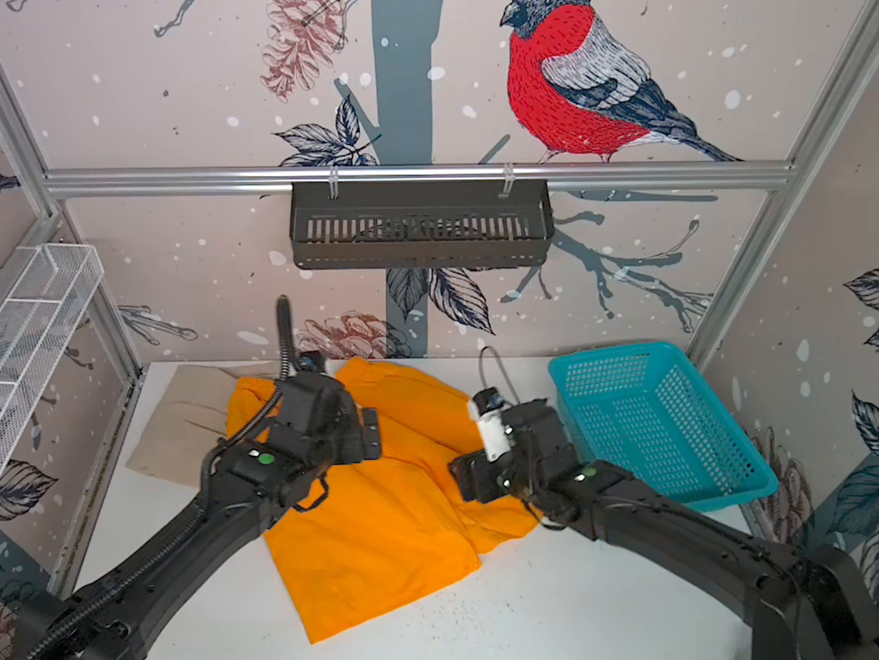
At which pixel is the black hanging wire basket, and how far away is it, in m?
(507, 221), 0.953 m
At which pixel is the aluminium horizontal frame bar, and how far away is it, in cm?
(650, 178), 95.2 cm
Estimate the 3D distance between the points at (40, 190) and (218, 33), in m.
0.379
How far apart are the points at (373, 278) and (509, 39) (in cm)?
44.5
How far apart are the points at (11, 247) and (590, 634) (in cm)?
105.4
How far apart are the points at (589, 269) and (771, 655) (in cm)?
80.1
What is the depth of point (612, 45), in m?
0.834
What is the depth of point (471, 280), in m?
1.135
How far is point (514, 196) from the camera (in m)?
0.928
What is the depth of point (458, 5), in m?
0.801
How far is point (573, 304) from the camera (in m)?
1.163
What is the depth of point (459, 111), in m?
0.898
